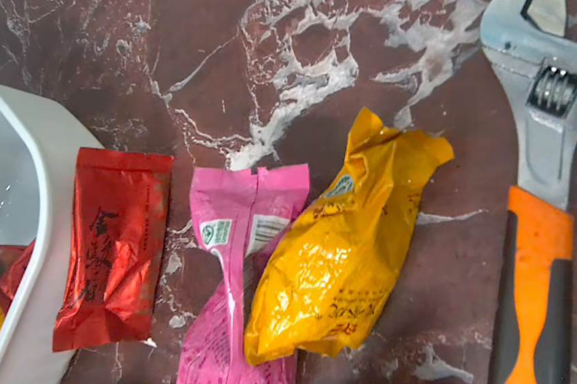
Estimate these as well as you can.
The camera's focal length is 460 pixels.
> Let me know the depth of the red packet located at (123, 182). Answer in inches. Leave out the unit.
10.5
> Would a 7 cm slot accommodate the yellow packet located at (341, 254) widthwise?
Yes.
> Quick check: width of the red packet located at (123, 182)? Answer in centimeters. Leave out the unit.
4.9
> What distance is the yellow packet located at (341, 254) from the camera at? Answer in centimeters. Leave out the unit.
16.7
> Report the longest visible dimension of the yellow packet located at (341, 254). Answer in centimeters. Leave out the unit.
8.8
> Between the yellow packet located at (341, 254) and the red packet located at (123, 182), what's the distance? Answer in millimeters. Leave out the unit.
161
